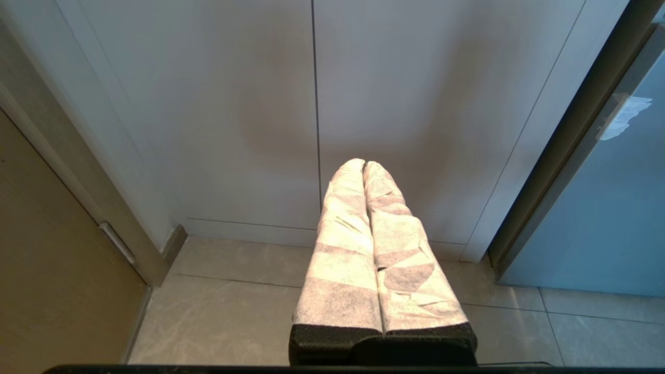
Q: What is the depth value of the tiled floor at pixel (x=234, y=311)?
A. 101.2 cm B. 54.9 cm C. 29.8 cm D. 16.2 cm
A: A. 101.2 cm
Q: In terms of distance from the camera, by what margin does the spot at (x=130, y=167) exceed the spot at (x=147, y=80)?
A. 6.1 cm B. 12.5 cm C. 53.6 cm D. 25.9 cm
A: B. 12.5 cm
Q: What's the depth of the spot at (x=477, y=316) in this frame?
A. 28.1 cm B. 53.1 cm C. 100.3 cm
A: C. 100.3 cm
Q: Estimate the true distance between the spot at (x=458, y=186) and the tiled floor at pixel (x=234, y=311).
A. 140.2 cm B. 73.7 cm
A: B. 73.7 cm
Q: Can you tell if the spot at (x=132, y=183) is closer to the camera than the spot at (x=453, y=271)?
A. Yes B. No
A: A. Yes
